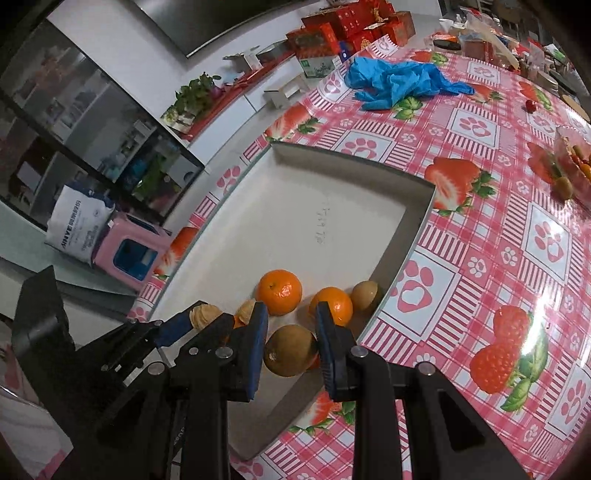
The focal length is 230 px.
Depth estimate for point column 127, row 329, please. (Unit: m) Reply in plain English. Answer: Along the camera's viewing axis, point column 127, row 329 is 0.148 metres out.
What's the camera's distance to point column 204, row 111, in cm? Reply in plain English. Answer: From the viewpoint of this photo, point column 204, row 111 is 127.6 centimetres away.
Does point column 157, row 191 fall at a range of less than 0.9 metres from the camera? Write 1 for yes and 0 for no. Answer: 0
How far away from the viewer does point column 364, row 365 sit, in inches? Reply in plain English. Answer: Seen from the camera, point column 364, row 365 lies at a depth of 2.7 inches.
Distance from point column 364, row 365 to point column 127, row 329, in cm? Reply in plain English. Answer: The estimated distance from point column 364, row 365 to point column 127, row 329 is 18.2 centimetres.
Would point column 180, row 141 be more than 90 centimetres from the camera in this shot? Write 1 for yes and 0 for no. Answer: 1
